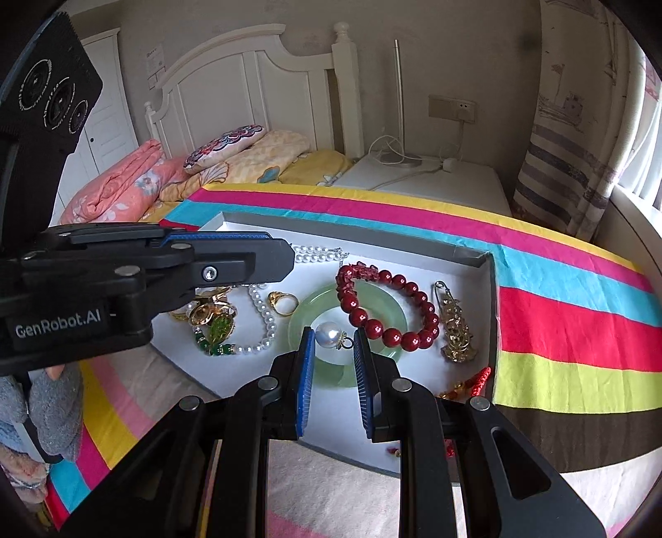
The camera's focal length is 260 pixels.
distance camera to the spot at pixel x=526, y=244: 230mm
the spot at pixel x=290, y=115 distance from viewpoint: 956mm
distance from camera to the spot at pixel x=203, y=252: 84mm
